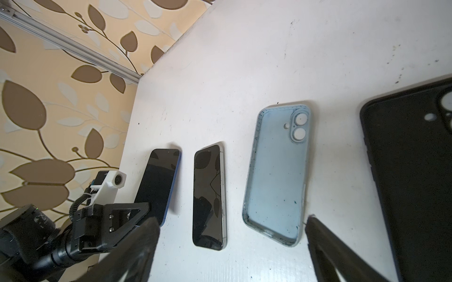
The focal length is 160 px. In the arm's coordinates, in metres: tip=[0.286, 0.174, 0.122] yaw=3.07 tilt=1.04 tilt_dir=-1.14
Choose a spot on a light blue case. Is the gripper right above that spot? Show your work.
Light blue case: pixel (273, 202)
Where the gripper would land: (295, 217)
Error right in the image ≈ -0.023 m
Error up in the image ≈ 0.016 m
Image right, in the arm's axes = (cos(yaw), sin(yaw)) = (cos(3.07), sin(3.07)) = (-0.997, 0.072)
Image up, in the arm's axes = (-sin(yaw), cos(yaw)) = (-0.072, -0.997)
Move = error right × image right + error up × image up = -0.023 × (-0.997, 0.072) + 0.016 × (-0.072, -0.997) = (0.022, -0.018) m
Goal = tip + move = (0.286, 0.174) + (0.022, -0.018) = (0.308, 0.156) m
Length of the move = √(0.022² + (-0.018)²) = 0.028 m
Lined up (within 0.02 m)? 0.028 ≥ 0.02, so no
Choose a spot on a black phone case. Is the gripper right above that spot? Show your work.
Black phone case: pixel (408, 143)
Where the gripper would land: (295, 217)
Error right in the image ≈ 0.104 m
Error up in the image ≈ 0.056 m
Image right, in the arm's axes = (cos(yaw), sin(yaw)) = (cos(3.07), sin(3.07)) = (-0.997, 0.072)
Image up, in the arm's axes = (-sin(yaw), cos(yaw)) = (-0.072, -0.997)
Move = error right × image right + error up × image up = 0.104 × (-0.997, 0.072) + 0.056 × (-0.072, -0.997) = (-0.108, -0.048) m
Goal = tip + move = (0.286, 0.174) + (-0.108, -0.048) = (0.178, 0.126) m
Length of the move = √((-0.108)² + (-0.048)²) = 0.118 m
Lined up (within 0.02 m)? 0.118 ≥ 0.02, so no
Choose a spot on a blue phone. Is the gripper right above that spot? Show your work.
Blue phone: pixel (154, 192)
Where the gripper would land: (295, 217)
Error right in the image ≈ -0.273 m
Error up in the image ≈ 0.038 m
Image right, in the arm's axes = (cos(yaw), sin(yaw)) = (cos(3.07), sin(3.07)) = (-0.997, 0.072)
Image up, in the arm's axes = (-sin(yaw), cos(yaw)) = (-0.072, -0.997)
Move = error right × image right + error up × image up = -0.273 × (-0.997, 0.072) + 0.038 × (-0.072, -0.997) = (0.269, -0.058) m
Goal = tip + move = (0.286, 0.174) + (0.269, -0.058) = (0.555, 0.116) m
Length of the move = √(0.269² + (-0.058)²) = 0.275 m
Lined up (within 0.02 m)? 0.275 ≥ 0.02, so no
